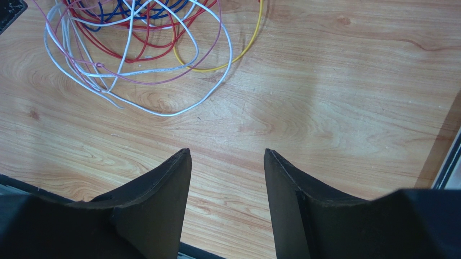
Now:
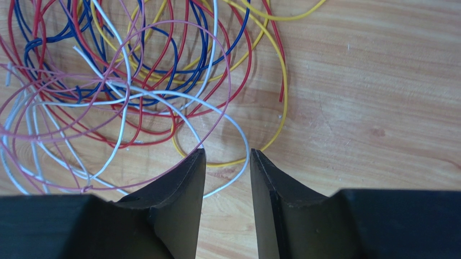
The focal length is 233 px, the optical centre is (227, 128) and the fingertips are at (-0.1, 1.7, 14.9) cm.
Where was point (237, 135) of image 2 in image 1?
[226, 40]
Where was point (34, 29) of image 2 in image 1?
out of view
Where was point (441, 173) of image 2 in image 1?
[403, 54]
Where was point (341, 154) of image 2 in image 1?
[313, 46]
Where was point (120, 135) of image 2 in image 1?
[128, 45]
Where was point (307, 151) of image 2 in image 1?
[285, 47]
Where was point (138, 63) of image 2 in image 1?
out of view
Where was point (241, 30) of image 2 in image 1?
out of view
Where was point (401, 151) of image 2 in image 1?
[366, 37]
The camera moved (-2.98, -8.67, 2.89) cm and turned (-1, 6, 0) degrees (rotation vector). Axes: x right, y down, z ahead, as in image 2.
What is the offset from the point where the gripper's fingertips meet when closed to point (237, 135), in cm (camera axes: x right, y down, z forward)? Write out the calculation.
Match in image 1: (226, 40)
Lens distortion: small
With the camera's turn undone = (226, 40) rotated by (1, -6, 0) degrees = (201, 35)
Parallax in y = 35 − 135 = -100 px
Pixels from centre = 35 − 128 = -93 px
Depth = (focal length × move down − pixels from centre × move ahead) / parallax = (233 × (-8.67) − (-93) × 2.89) / (-100) = (-2020.11 − (-268.77)) / (-100) = -1751.34 / (-100) = 17.5 cm
Right of the camera = (x − centre x) × depth / focal length = (237 − 227) × 17.5 / 233 = 0.8 cm
Down from the camera = (y − centre y) × depth / focal length = (135 − 128) × 17.5 / 233 = 0.5 cm
Offset = (right, down, depth) − fingertips = (0.8, 0.5, 17.5) − (-0.1, 1.7, 14.9) = (0.9, -1.2, 2.6) cm
Between the fingers? no
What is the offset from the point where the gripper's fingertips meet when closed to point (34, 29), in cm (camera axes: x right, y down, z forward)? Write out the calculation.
Match in image 1: out of view, so can't triangulate
Estimated depth ≈ 17.2 cm
Right of the camera ≈ -14.5 cm
Down from the camera ≈ -7.4 cm
Offset = (right, down, depth) − fingertips = (-14.5, -7.4, 17.2) − (-0.1, 1.7, 14.9) = (-14.4, -9.1, 2.3) cm
Between the fingers? no
